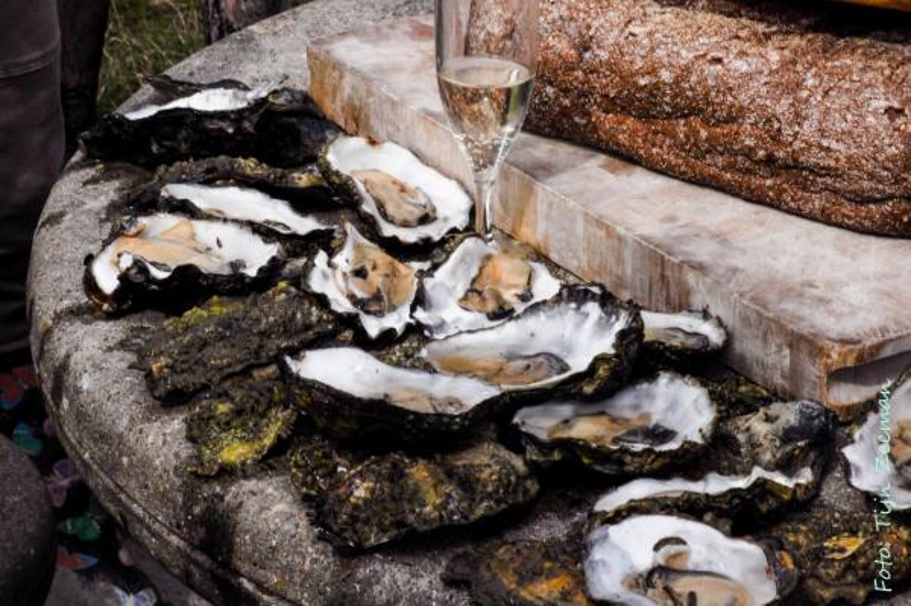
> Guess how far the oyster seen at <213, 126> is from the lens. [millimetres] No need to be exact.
1289 mm.
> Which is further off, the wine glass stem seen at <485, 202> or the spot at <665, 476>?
It's the wine glass stem seen at <485, 202>.
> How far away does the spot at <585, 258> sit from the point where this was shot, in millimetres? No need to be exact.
1188 mm, roughly.
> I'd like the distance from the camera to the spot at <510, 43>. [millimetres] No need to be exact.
The camera is 1119 mm from the spot at <510, 43>.
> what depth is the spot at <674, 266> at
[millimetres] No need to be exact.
Somewhere near 1122 mm.
